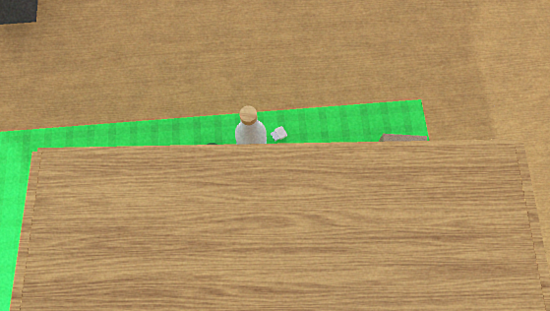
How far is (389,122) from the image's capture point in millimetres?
1071

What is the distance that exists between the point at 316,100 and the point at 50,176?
156.7 cm

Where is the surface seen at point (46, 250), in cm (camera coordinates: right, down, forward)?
(-17.7, 7.4, 36.8)

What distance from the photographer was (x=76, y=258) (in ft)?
1.202

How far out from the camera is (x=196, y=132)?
1.062 metres

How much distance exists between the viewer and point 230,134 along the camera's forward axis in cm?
106.1

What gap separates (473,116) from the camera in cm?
187.8

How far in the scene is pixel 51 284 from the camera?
1.182 feet

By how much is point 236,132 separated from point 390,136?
0.331 metres

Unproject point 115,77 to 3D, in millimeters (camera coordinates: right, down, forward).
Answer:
(-643, -316, 1927)

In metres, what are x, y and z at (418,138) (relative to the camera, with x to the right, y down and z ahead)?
(0.303, -0.036, 1.004)

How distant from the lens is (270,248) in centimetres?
36.9

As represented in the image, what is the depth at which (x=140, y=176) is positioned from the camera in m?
0.387

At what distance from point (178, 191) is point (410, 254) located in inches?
7.46

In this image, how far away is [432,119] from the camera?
1.873 m
